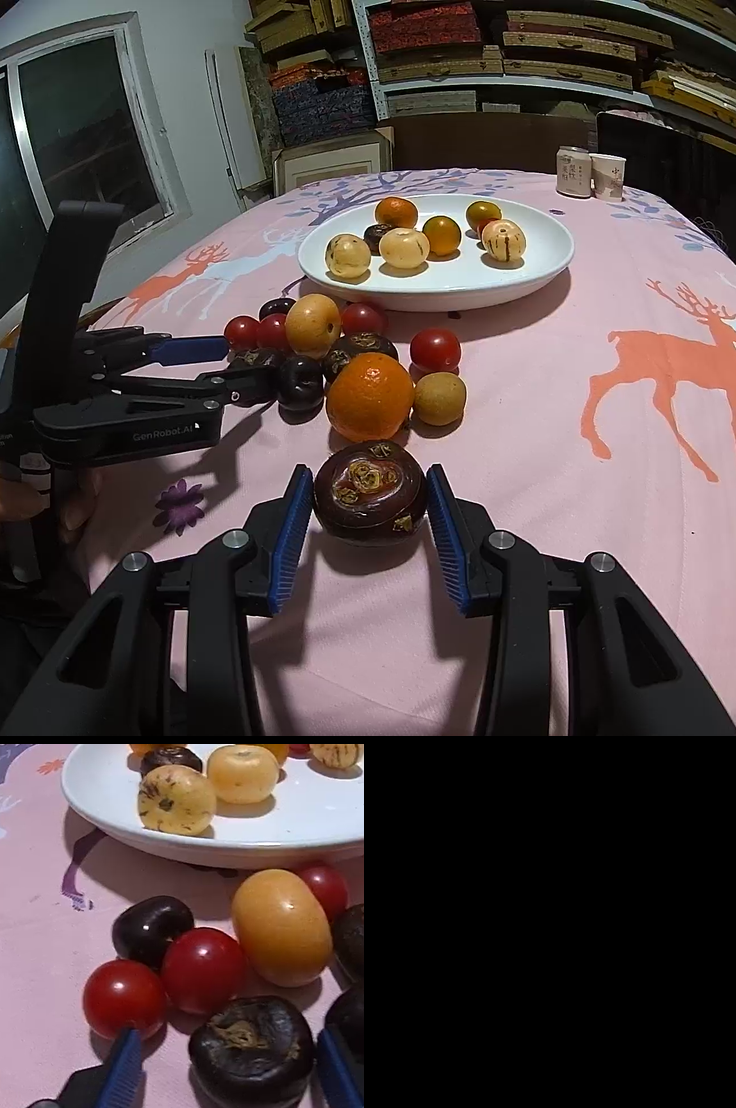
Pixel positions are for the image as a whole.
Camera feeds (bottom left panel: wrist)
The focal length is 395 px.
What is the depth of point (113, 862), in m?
0.214
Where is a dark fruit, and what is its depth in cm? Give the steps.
Pixel: (251, 1056)
Endpoints: (200, 1084), (310, 1030)
Apparent size = sqrt((310 - 200)**2 + (1084 - 1030)**2) = 123 px
Actual size ~ 3.7 cm
Depth = focal length * actual size / apparent size = 395 * 3.7 / 123 = 11.9 cm
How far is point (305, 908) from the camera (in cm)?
13.5
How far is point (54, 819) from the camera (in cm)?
25.3
